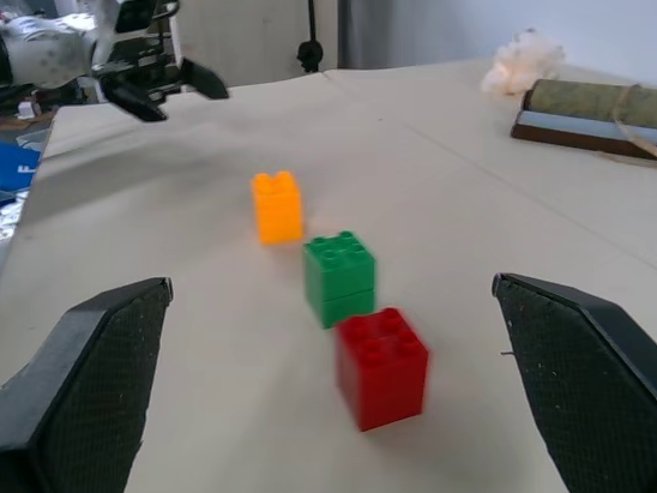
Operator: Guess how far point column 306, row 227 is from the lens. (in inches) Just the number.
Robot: 13.8
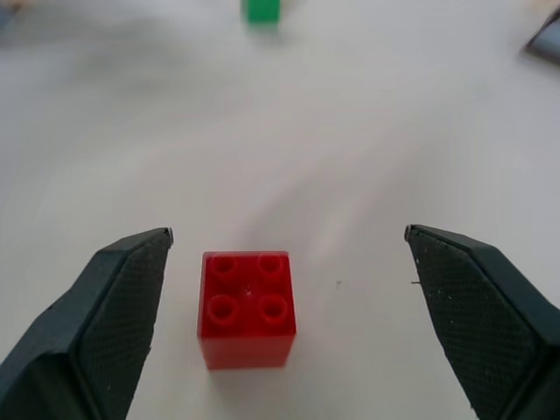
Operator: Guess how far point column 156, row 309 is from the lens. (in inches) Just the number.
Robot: 3.5
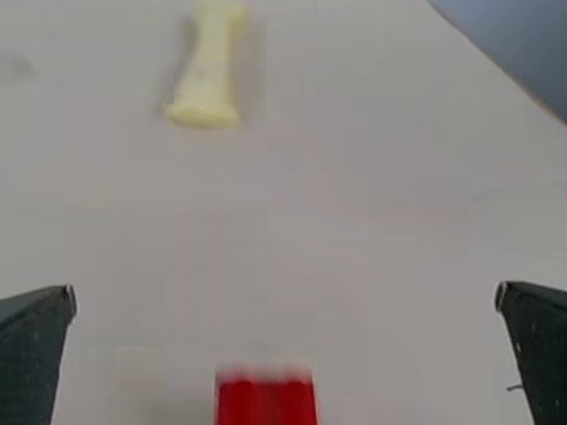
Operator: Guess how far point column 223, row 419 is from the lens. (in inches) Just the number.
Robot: 6.7
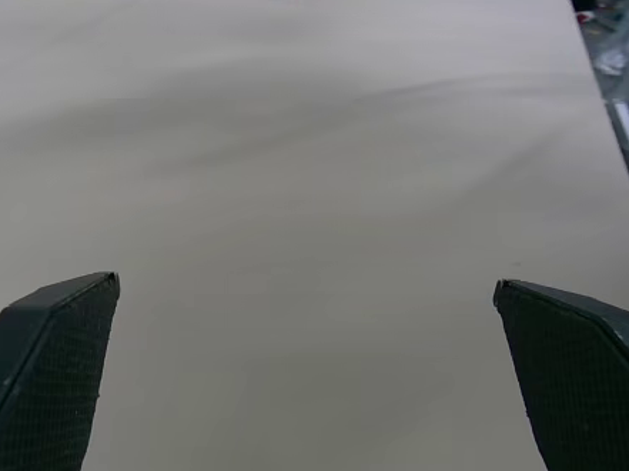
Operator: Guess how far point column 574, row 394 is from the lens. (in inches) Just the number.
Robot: 3.1
